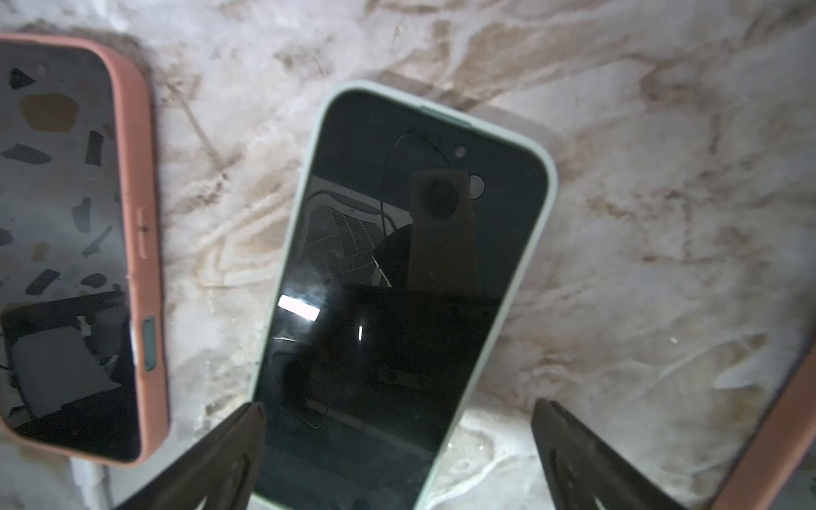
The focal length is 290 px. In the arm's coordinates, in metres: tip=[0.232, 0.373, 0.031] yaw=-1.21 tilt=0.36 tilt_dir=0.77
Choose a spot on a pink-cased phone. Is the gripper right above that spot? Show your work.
Pink-cased phone: at (128, 87)
Where the gripper would land: (405, 408)
Error right in the image: about -0.091 m
Error up in the image: about 0.099 m
Image right, in the arm's axes = (cos(yaw), sin(yaw)) = (cos(-1.21), sin(-1.21)) = (0.353, -0.936)
Image up, in the arm's axes = (-sin(yaw), cos(yaw)) = (0.936, 0.353)
Move = error right * image right + error up * image up = -0.091 * (0.353, -0.936) + 0.099 * (0.936, 0.353) = (0.061, 0.120) m
New position = tip + move = (0.232, 0.373) + (0.061, 0.120) = (0.293, 0.493) m
Length of the move = sqrt(0.061^2 + 0.120^2) = 0.135 m
Lined up (within 0.02 m)? 0.135 >= 0.02, so no
